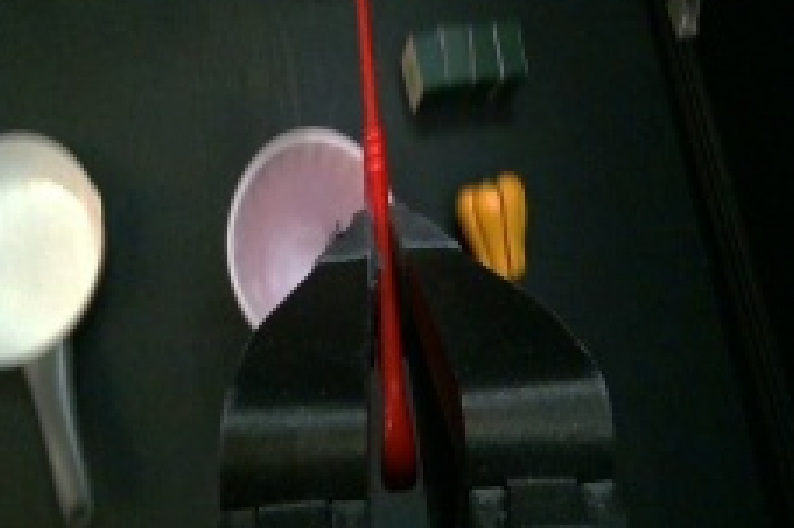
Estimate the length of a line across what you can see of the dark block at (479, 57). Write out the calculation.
Actual size ~ 9.4 cm
Opposite edges: (404, 75), (523, 48)
Apparent size = sqrt((523 - 404)**2 + (75 - 48)**2) = 122 px
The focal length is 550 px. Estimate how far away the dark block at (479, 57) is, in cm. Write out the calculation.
Depth = focal length * actual size / apparent size = 550 * 9.4 / 122 = 42.4 cm
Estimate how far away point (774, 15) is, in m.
0.407
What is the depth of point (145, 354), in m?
0.377
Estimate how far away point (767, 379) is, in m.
0.438
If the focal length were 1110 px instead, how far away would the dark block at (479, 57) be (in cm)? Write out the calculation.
Depth = focal length * actual size / apparent size = 1110 * 9.4 / 122 = 85.5 cm
